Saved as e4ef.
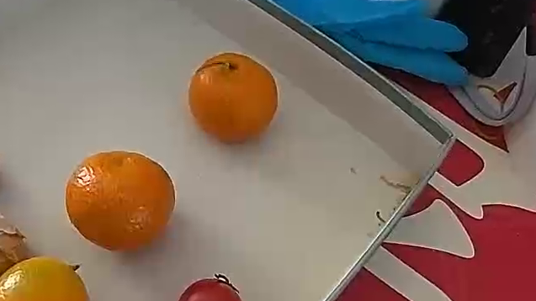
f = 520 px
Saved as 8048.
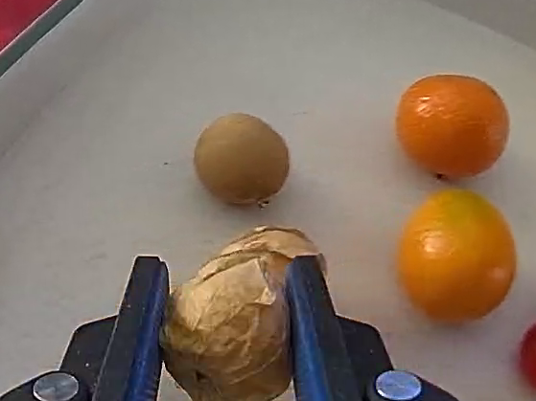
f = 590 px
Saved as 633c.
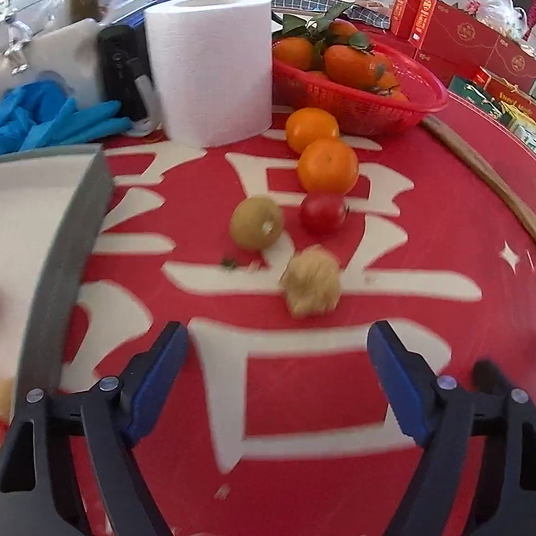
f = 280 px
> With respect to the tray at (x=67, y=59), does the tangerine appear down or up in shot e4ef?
Down.
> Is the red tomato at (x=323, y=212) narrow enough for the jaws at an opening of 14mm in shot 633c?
No.
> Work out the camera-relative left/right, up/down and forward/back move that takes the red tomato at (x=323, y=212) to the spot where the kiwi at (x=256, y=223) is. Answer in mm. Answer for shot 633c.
33mm to the left, then 7mm down, then 14mm back.
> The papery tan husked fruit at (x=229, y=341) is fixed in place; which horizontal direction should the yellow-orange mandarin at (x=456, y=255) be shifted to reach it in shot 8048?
Left.
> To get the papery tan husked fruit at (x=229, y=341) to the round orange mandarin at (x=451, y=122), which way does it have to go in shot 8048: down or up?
Up.
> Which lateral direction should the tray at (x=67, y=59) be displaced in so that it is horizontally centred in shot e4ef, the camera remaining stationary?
Right.
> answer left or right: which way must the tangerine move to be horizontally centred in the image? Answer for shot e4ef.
Right.
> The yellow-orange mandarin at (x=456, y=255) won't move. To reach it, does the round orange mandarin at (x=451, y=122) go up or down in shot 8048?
Down.
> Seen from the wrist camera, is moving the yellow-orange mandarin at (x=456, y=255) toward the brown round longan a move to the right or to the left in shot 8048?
Left.
